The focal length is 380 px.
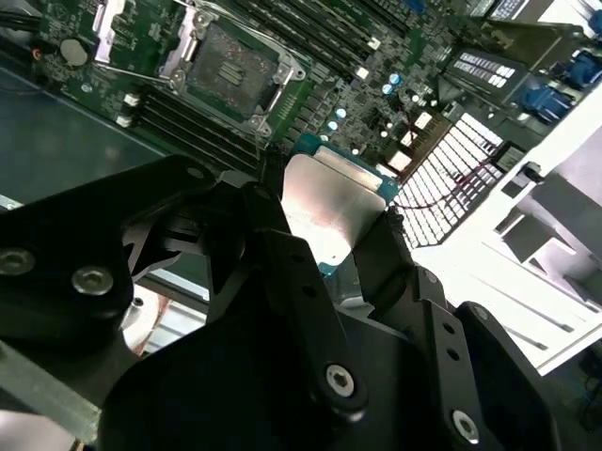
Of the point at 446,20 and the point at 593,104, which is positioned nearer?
the point at 593,104

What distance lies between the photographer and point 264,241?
87 millimetres

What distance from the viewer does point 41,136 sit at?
32.2 centimetres

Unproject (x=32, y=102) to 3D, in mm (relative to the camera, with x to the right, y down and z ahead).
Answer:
(-227, -103, 314)

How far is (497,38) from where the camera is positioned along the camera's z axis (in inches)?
8.80

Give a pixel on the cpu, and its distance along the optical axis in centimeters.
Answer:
(329, 211), 14.7 centimeters

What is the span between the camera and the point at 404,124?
0.311 m

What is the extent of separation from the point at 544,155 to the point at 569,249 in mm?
229

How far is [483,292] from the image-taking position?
17.32 inches

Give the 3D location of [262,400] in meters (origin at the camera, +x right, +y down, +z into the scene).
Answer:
(-0.006, 0.030, 0.062)

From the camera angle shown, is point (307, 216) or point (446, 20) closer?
point (307, 216)

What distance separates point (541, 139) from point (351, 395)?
167mm

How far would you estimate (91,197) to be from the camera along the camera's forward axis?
0.081 metres

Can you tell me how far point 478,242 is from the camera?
0.654 ft

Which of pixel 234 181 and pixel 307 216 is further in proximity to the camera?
pixel 307 216

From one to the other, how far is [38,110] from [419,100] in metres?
0.321

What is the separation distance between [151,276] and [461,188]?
19.2 centimetres

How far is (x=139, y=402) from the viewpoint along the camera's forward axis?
5.4cm
